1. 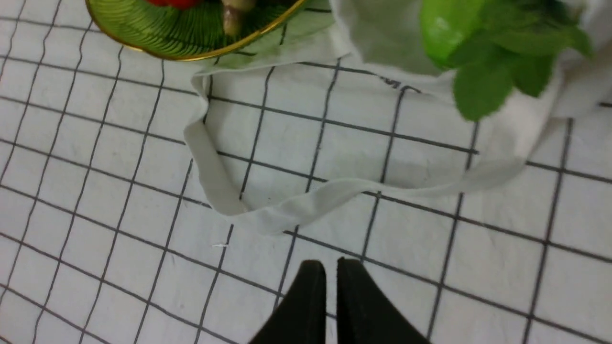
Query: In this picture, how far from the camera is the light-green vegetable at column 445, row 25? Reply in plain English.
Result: The camera is 22.4 centimeters from the light-green vegetable at column 445, row 25.
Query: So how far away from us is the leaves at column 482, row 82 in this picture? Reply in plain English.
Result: Around 20.0 centimeters.
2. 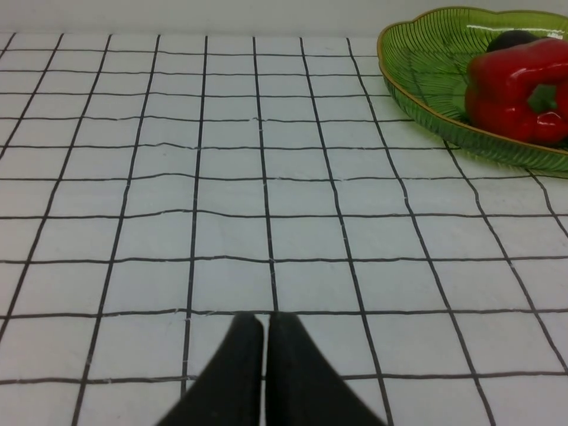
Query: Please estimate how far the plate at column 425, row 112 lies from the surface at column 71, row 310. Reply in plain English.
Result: About 28.9 centimeters apart.
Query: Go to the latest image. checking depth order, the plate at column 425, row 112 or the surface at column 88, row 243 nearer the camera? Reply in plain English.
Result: That's the surface at column 88, row 243.
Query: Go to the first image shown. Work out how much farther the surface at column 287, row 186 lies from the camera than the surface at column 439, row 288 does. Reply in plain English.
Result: 4.3 centimeters behind.
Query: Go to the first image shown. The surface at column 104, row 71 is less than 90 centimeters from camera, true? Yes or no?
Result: Yes.
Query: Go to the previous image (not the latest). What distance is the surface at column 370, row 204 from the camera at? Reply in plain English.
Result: Estimated at 27.7 centimeters.
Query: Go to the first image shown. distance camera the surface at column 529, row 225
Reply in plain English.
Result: About 24.5 centimeters from the camera.
